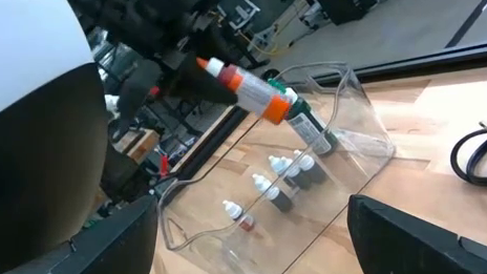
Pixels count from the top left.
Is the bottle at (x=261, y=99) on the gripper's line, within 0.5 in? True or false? False.
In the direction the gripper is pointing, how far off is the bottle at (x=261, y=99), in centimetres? Approx. 24.9 cm.
